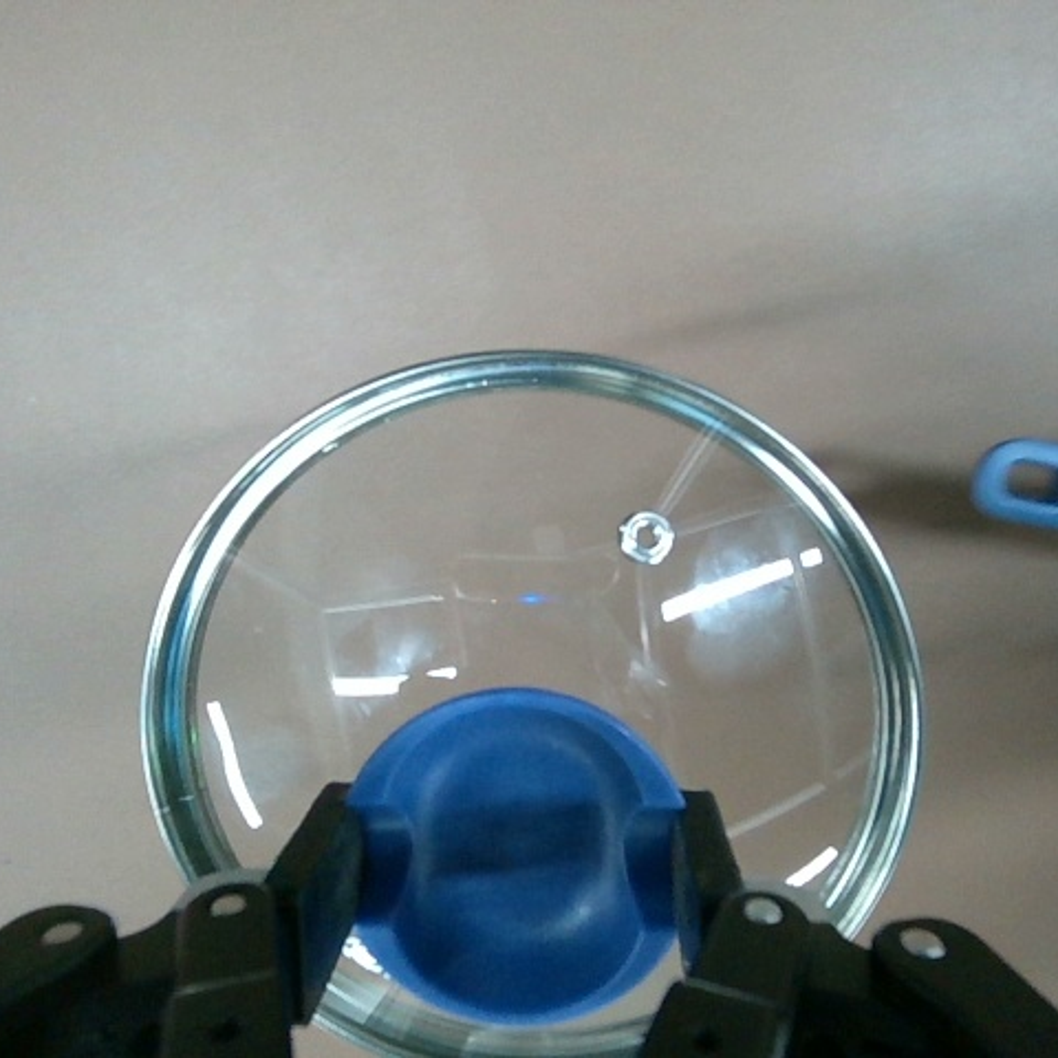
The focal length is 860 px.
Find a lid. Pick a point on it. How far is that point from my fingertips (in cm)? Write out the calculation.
Where the fingertips would meet: at (517, 861), depth: about 16.4 cm
Lid: at (567, 523), depth: about 38.5 cm
Ahead = object depth - fingertip depth = 38.5 - 16.4 = 22.1 cm
Right of the fingertips: about 0.9 cm
Down from the fingertips: about -6.9 cm
Distance = sqrt(ahead^2 + right^2 + down^2) = sqrt(22.1^2 + 0.9^2 + (-6.9)^2) = 23.2 cm
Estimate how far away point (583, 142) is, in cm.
36.5
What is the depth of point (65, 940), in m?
0.103
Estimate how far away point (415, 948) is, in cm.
14.5
